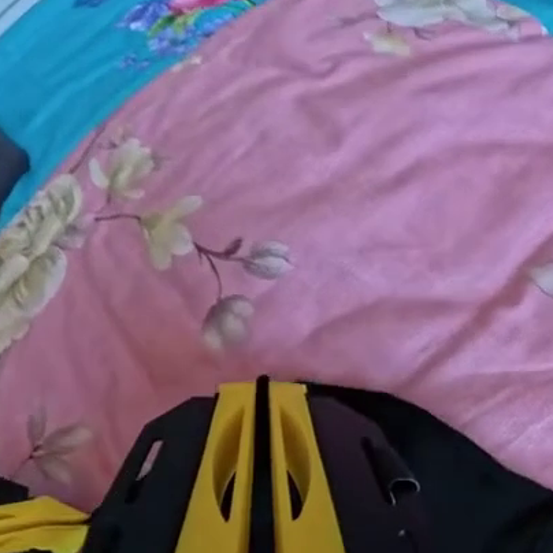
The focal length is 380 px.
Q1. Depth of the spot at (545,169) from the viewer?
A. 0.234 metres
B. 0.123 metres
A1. A

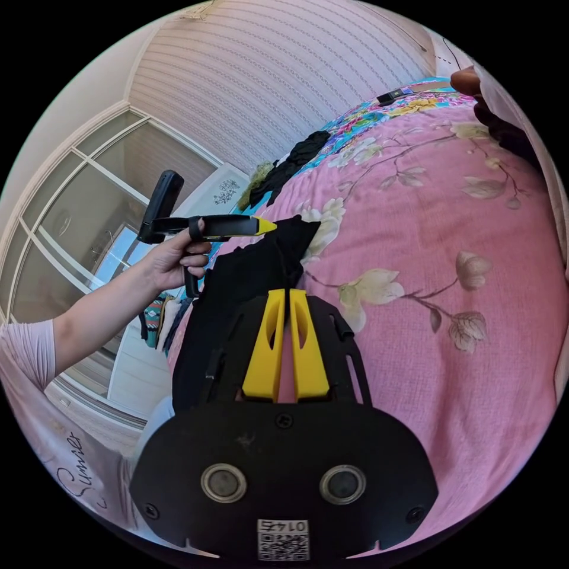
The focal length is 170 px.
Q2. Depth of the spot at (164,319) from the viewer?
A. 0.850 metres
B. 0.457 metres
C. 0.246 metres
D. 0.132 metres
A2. A

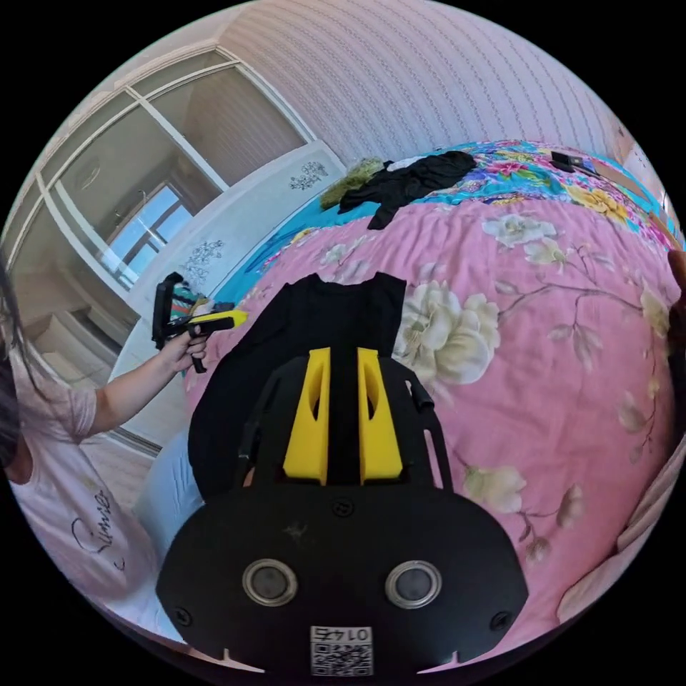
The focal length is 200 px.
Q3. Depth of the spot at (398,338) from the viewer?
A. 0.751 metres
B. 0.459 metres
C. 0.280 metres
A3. C

